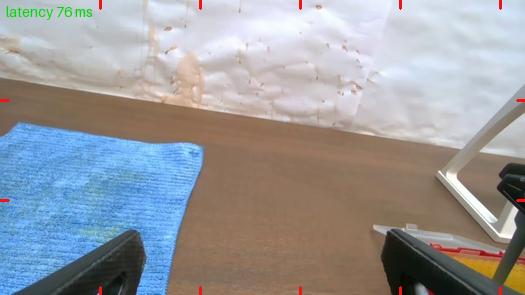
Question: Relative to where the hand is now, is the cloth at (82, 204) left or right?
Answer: left

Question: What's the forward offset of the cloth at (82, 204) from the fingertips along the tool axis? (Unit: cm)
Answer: approximately 16.4 cm

